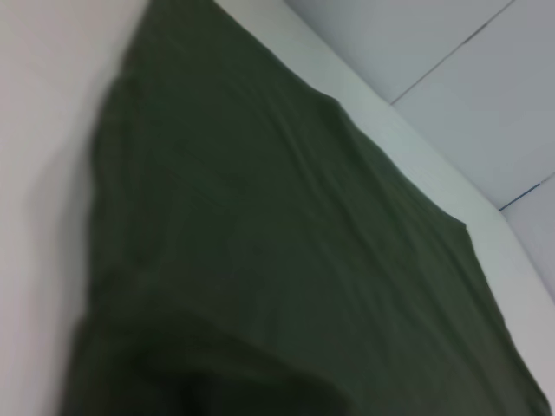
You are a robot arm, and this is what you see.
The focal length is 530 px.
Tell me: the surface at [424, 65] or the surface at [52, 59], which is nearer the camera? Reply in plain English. The closer one is the surface at [52, 59].
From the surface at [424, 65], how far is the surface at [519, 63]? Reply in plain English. roughly 0.160 m
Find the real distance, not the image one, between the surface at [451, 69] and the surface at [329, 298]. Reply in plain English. Estimated: 0.663 m.
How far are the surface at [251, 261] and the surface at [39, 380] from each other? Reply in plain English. Looks like 0.144 m.
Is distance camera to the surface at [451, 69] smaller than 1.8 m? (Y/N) Y
